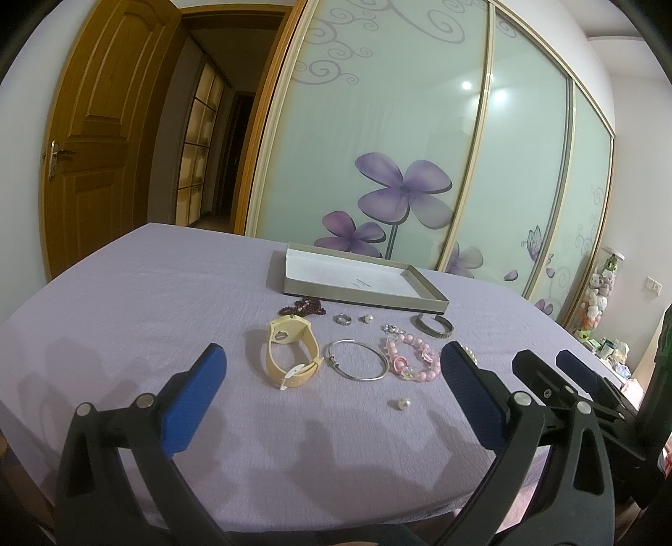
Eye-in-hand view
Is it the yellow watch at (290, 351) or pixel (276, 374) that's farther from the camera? the yellow watch at (290, 351)
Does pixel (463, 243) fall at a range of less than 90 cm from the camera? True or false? false
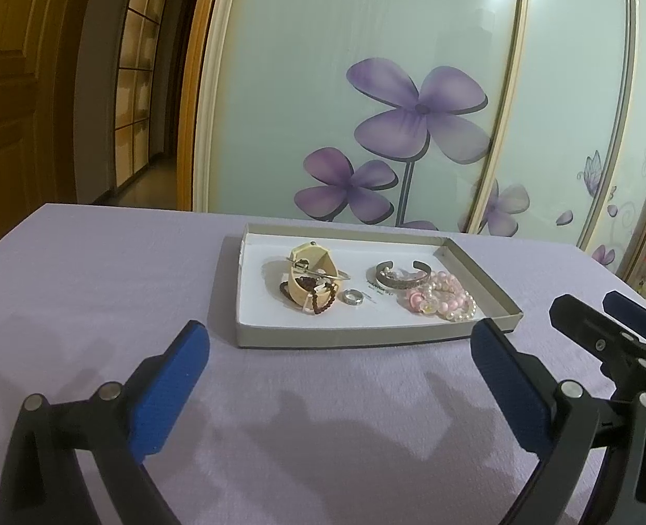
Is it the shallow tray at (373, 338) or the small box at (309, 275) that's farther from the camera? the small box
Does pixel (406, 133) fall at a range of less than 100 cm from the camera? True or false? true
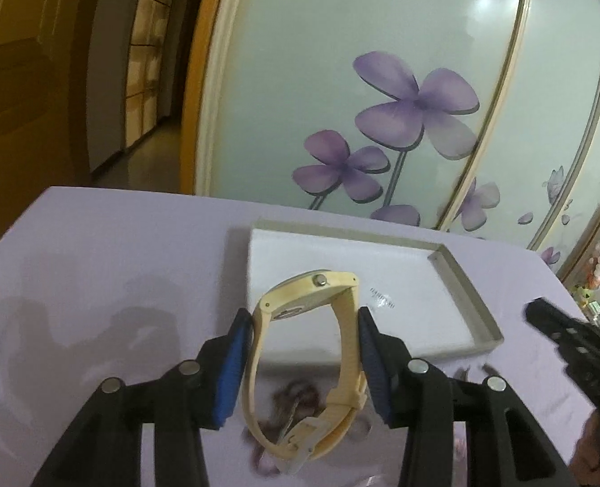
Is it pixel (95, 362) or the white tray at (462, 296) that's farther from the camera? the white tray at (462, 296)
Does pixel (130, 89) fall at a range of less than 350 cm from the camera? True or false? true
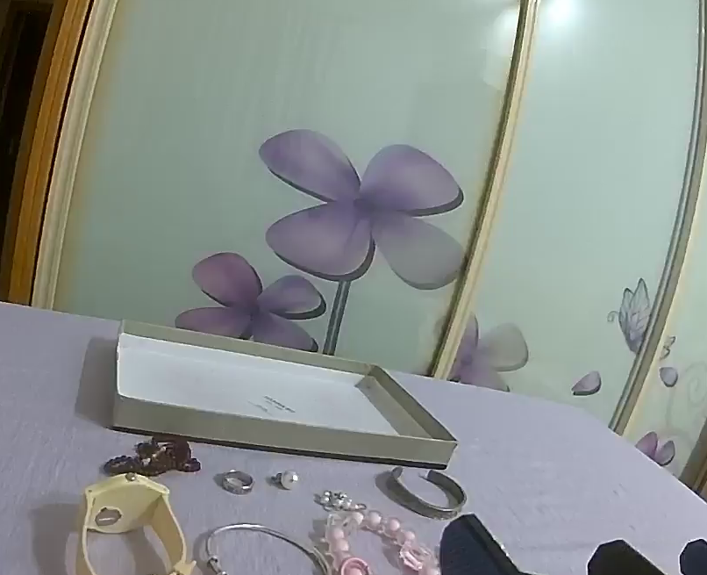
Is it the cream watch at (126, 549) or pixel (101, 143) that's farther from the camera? pixel (101, 143)
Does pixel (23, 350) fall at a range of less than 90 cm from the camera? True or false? true
